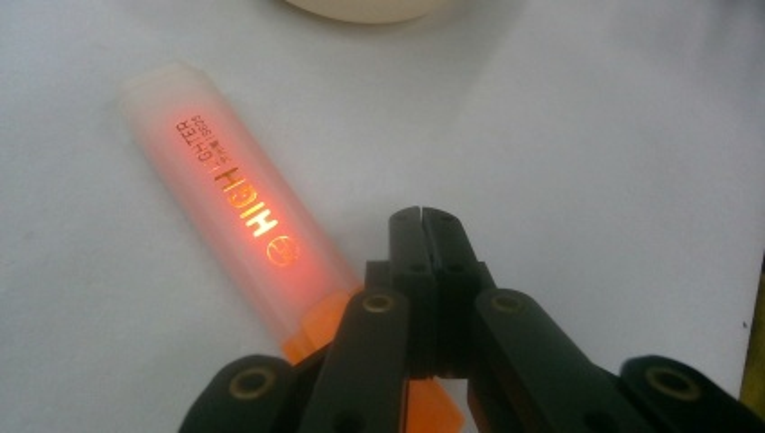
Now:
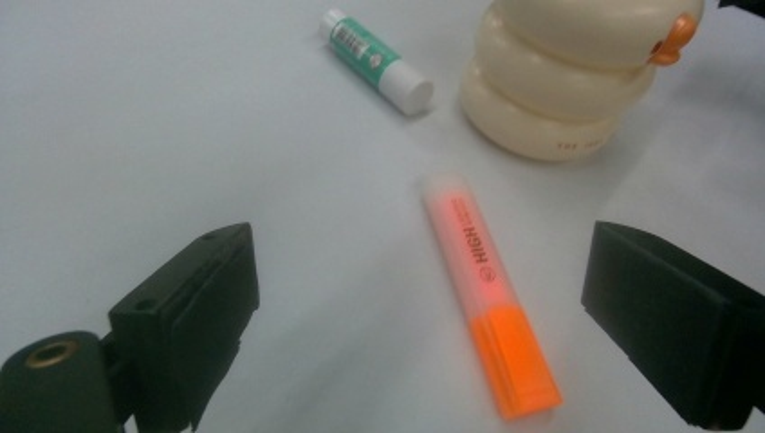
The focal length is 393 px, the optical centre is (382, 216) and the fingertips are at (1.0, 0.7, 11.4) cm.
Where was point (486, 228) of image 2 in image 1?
[267, 161]
